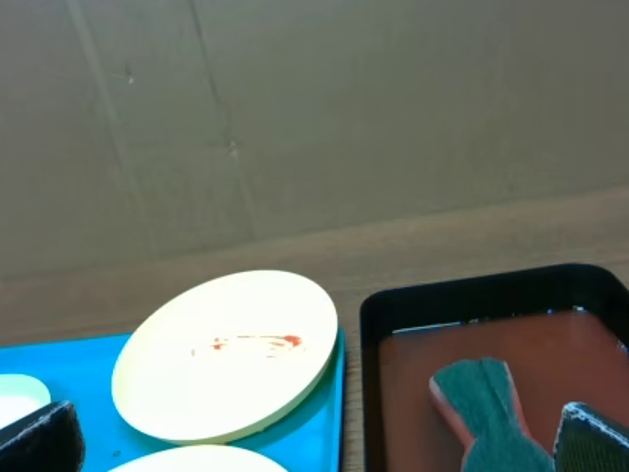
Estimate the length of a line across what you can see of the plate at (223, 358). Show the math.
True size ~ 17.9 cm
Edge pixels: (115, 403), (334, 315)
Size in pixels = sqrt((334 - 115)**2 + (403 - 315)**2) = 236 px
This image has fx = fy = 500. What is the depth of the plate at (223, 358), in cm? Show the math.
Depth = focal length * true size / size in pixels = 500 * 17.9 / 236 = 37.9 cm
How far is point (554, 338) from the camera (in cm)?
36.5
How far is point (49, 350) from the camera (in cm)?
48.6
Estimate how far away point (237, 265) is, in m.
0.603
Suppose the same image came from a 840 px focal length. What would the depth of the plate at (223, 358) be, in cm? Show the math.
Depth = focal length * true size / size in pixels = 840 * 17.9 / 236 = 63.7 cm
